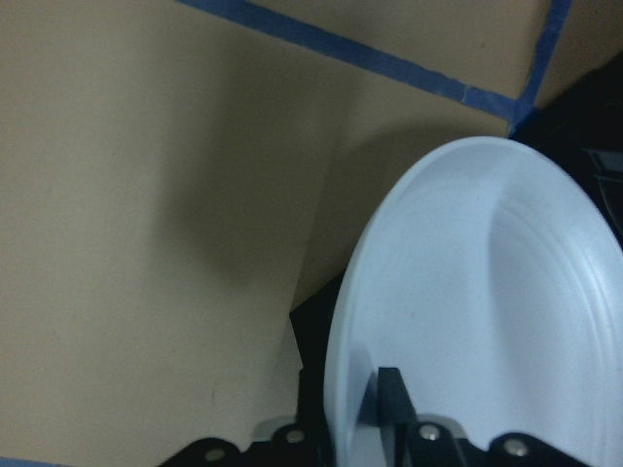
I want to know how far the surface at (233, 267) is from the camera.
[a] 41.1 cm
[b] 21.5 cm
[b] 21.5 cm

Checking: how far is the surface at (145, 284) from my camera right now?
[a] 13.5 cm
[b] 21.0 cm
[b] 21.0 cm

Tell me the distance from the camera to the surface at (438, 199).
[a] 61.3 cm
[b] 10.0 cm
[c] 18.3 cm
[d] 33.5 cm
[c] 18.3 cm

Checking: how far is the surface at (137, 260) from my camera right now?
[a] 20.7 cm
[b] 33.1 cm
[a] 20.7 cm

